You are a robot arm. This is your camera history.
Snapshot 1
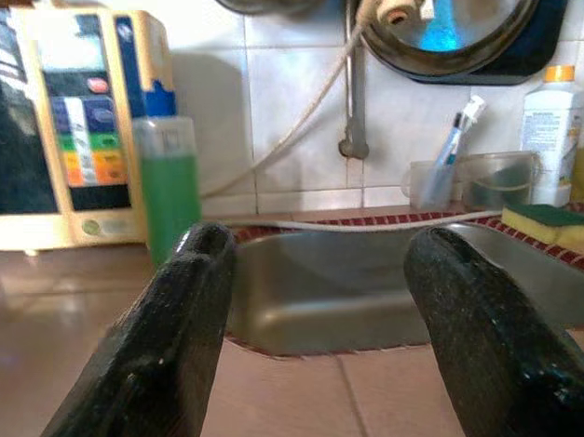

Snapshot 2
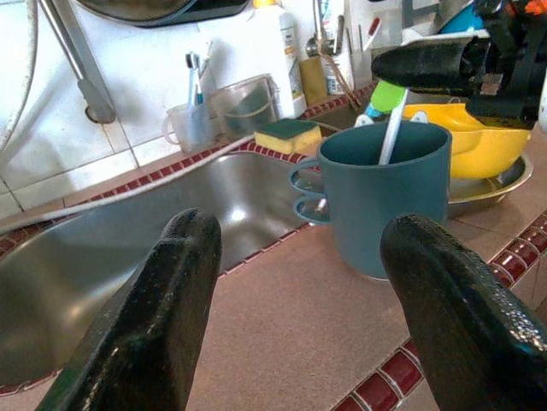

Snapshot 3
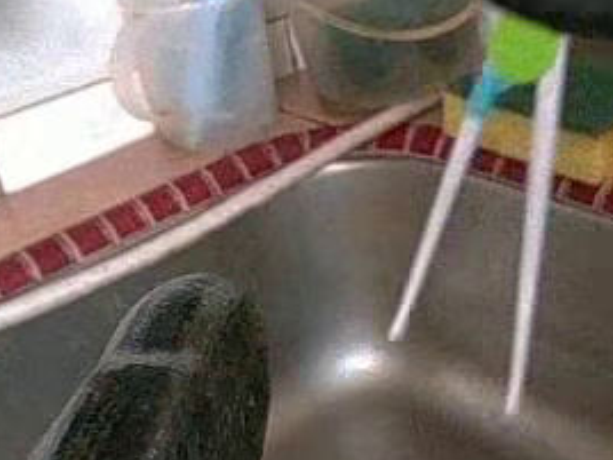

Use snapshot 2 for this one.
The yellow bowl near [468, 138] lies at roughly 0.26 metres from the camera.
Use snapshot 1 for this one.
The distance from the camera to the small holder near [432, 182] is 0.63 metres.
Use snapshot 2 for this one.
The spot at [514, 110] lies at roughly 0.18 metres from the camera.
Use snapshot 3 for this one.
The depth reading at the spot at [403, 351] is 0.53 metres.
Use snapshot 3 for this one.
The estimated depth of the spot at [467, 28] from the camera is 0.49 metres.
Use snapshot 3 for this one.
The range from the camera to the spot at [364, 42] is 0.47 metres.
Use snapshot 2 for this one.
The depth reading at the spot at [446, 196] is 0.23 metres.
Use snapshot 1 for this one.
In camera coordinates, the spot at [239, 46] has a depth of 0.60 metres.
